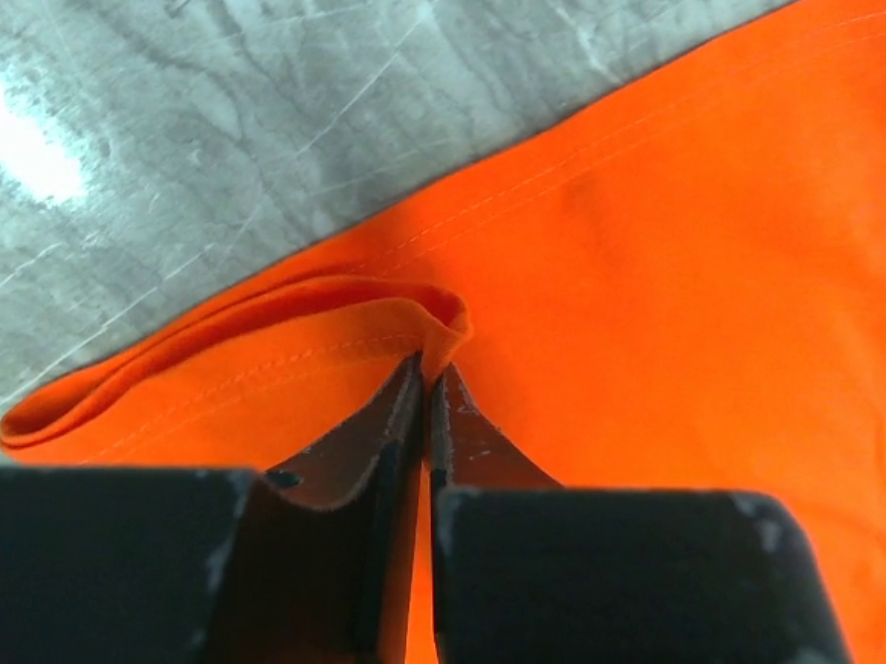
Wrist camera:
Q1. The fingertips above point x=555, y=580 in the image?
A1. yes

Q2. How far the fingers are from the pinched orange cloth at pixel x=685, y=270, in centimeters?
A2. 10.2

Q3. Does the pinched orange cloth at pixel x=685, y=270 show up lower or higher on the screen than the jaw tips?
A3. higher

